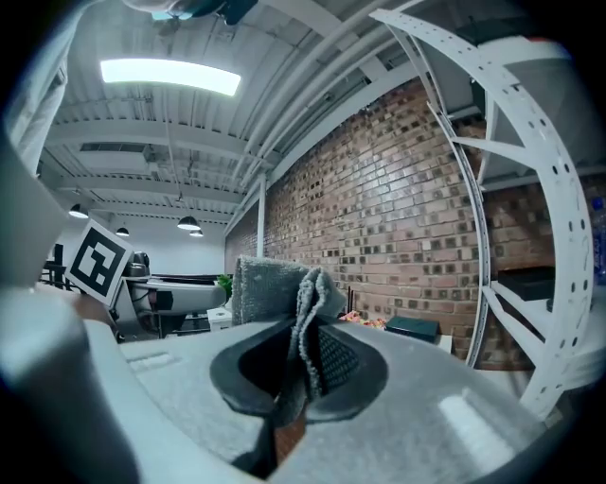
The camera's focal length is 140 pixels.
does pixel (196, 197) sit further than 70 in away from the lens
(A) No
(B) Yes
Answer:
(B) Yes
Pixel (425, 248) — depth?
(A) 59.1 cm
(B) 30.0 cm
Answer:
(A) 59.1 cm
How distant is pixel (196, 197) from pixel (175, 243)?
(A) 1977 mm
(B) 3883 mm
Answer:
(A) 1977 mm
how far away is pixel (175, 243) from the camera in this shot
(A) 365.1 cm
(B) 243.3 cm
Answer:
(A) 365.1 cm
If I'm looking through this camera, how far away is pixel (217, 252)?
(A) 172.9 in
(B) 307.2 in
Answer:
(A) 172.9 in
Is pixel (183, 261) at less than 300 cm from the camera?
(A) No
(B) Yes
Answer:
(A) No
